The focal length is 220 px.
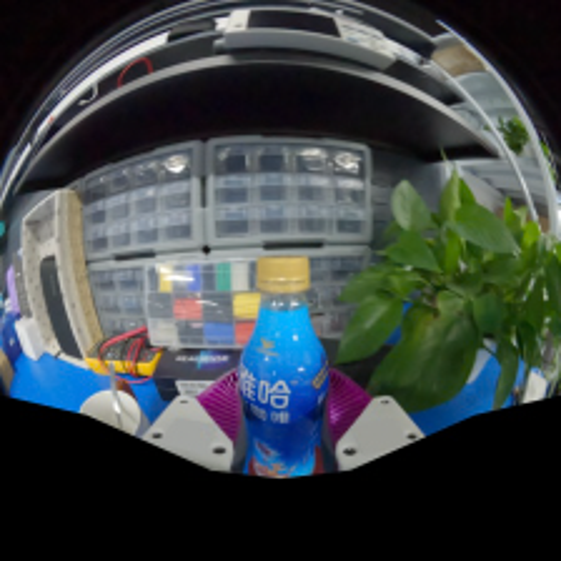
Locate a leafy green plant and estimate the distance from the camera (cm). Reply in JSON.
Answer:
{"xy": [457, 281], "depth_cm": 17.8}

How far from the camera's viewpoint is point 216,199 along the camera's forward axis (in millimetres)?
314

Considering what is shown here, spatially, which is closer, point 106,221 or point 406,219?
point 406,219

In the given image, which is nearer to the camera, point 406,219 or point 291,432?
point 291,432

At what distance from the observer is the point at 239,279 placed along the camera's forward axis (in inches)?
12.10

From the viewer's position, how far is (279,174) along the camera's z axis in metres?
0.32

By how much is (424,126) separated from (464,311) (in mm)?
385

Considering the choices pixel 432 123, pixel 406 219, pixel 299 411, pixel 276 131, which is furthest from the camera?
pixel 276 131

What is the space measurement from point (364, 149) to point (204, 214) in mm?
296

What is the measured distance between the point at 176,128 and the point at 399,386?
0.52m

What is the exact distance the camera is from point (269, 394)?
0.312 ft

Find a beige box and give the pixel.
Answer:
(56, 276)

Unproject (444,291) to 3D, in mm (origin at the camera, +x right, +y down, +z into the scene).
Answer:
(147, 11, 157)

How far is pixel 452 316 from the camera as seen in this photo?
14.3 centimetres

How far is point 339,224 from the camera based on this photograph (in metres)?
0.35

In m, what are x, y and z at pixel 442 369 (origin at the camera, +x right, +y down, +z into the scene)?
(0.133, 0.075, 0.132)

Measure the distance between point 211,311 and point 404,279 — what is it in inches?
10.27

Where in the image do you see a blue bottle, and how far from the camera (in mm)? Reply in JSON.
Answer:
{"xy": [284, 376], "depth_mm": 95}

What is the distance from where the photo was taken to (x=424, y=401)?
132 mm

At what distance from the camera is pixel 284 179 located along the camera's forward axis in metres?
0.32
